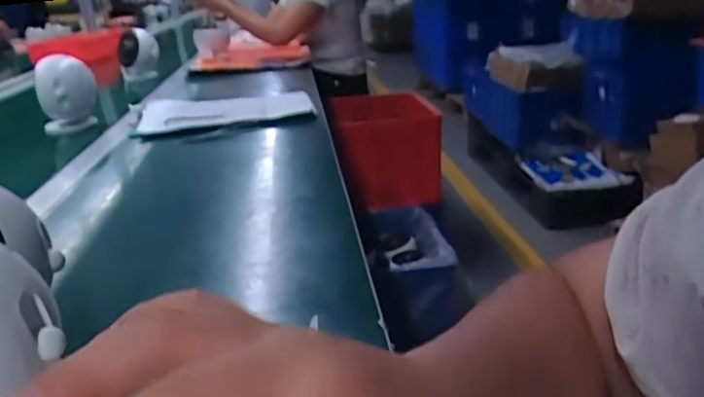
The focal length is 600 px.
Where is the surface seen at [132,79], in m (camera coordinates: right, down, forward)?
(-0.569, -0.309, 1.553)

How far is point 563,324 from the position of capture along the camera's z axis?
285 millimetres

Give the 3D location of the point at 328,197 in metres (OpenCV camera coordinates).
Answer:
(-0.028, -0.002, 0.704)

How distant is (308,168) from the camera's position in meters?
0.796

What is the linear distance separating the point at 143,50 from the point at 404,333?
99.8 cm

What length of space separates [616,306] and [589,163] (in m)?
2.547

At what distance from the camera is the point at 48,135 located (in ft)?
3.656

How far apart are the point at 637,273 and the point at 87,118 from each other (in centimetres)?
104.0

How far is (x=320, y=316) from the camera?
0.444 m

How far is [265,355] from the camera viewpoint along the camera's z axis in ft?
0.501

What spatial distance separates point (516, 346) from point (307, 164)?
0.565 meters

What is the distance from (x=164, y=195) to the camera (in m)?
0.747

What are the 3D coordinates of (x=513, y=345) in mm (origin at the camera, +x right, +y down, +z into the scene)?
(74, 67, 272)

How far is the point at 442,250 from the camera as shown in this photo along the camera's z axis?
164.9cm

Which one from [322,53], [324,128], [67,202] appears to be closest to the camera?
[67,202]

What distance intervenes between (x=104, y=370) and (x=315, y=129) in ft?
2.888

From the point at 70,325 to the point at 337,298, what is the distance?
258mm

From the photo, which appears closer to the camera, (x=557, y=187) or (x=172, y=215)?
(x=172, y=215)

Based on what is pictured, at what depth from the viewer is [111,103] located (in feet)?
7.036

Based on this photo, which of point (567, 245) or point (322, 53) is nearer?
point (322, 53)

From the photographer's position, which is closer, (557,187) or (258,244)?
(258,244)

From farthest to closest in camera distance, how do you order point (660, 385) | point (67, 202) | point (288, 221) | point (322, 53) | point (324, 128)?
point (322, 53) > point (324, 128) > point (67, 202) > point (288, 221) > point (660, 385)

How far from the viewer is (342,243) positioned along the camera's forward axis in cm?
57.0
